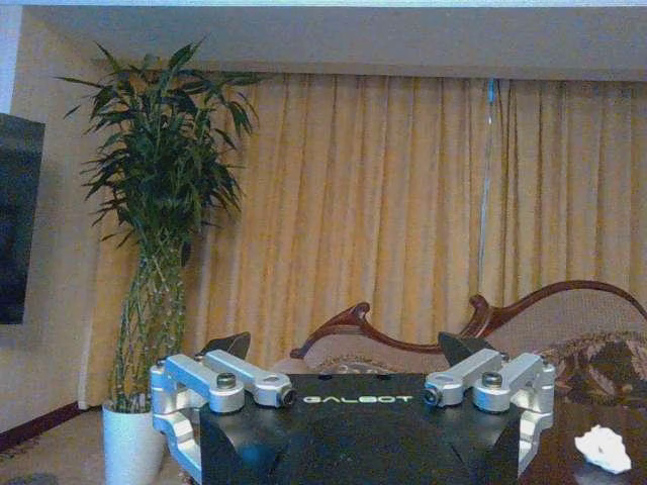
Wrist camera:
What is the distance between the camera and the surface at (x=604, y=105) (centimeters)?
Around 247.5 cm
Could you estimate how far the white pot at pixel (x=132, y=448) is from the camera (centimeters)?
Around 177.6 cm
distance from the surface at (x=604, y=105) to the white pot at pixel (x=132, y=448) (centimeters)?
Around 325.4 cm
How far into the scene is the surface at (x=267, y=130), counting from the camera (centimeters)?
Around 263.9 cm
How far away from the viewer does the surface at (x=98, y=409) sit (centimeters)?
Around 260.8 cm
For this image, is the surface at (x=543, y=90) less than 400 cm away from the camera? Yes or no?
Yes
